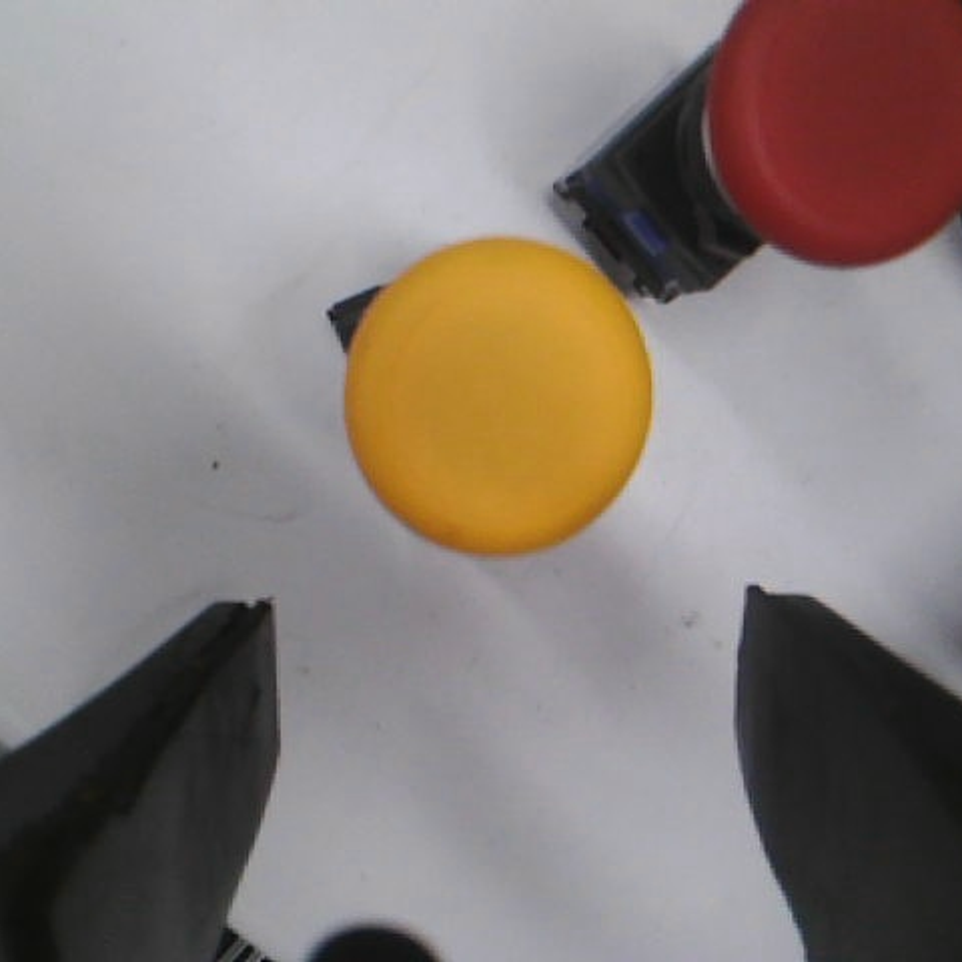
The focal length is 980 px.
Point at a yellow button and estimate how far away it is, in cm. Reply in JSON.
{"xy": [498, 385], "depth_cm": 11.8}
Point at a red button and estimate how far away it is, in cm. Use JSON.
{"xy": [850, 109], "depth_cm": 12.3}
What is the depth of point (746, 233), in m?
0.145
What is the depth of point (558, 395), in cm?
11.9
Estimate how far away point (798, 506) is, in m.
0.208
